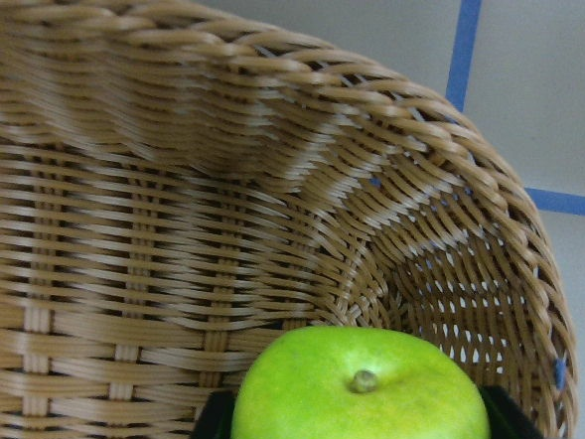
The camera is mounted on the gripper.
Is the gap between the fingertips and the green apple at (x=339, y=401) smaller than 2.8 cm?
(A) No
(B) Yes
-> A
